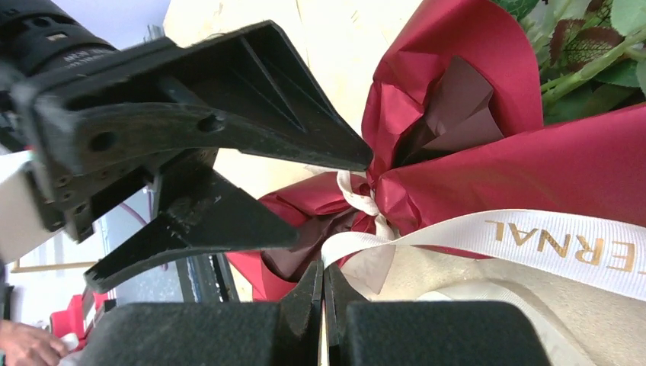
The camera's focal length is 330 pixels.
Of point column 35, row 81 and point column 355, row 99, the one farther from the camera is point column 355, row 99.
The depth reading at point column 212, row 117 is 4 inches.
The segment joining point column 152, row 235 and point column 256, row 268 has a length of 4 inches.
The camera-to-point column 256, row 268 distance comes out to 11 inches.
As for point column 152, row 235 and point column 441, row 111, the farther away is point column 152, row 235.
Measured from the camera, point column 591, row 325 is 7 inches away.
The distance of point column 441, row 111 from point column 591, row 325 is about 5 inches.
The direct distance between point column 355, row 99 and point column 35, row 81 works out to 9 inches.
